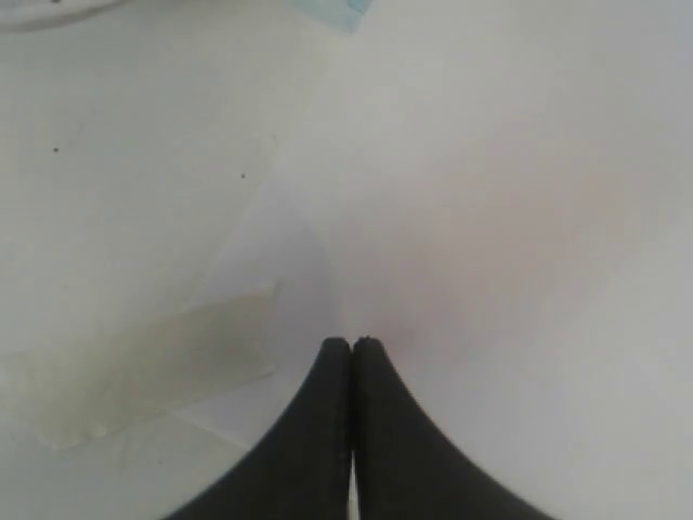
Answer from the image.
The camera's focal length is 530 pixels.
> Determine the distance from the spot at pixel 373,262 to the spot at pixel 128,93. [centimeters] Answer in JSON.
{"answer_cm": 6.6}
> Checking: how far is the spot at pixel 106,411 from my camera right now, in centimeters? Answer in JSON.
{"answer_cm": 10.0}
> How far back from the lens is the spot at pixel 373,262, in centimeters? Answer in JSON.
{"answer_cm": 13.0}
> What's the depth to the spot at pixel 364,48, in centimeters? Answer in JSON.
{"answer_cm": 13.9}
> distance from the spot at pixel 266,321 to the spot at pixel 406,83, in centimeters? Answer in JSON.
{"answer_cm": 7.4}
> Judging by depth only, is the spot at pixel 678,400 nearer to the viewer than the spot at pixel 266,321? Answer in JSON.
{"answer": false}
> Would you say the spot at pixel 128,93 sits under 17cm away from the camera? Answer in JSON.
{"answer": true}
